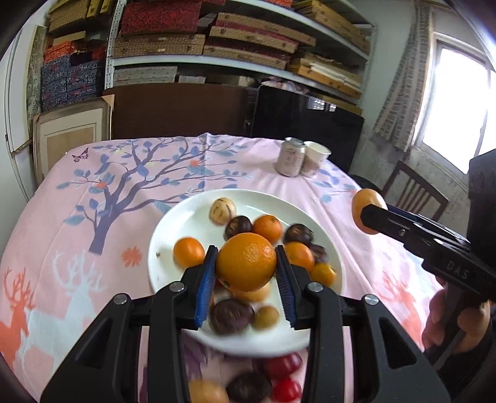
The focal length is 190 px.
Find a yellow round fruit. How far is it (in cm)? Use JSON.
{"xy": [245, 265], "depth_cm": 9.9}
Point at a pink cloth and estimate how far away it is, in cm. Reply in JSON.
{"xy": [111, 203], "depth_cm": 28.4}
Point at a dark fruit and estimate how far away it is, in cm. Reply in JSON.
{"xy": [231, 316], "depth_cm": 16.3}
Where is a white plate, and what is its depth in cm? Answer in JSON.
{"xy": [186, 219], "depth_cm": 27.0}
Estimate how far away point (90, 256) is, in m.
0.19
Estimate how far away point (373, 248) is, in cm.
30.9
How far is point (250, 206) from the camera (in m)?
0.33
